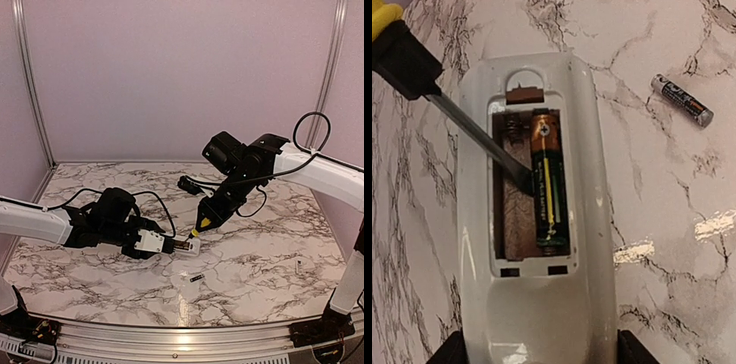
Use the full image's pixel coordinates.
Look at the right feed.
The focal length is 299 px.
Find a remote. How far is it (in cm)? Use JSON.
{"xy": [534, 318], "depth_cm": 7.9}
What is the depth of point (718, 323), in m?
0.128
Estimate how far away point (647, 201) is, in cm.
16.4
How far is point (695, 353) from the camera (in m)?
0.132
